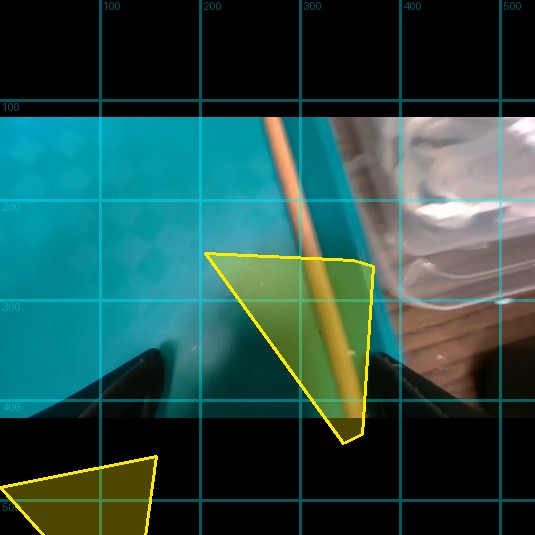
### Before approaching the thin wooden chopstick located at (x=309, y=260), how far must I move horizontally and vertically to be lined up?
18 mm to the right / 26 mm up.

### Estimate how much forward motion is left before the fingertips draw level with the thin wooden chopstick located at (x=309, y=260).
Approx. 30 mm.

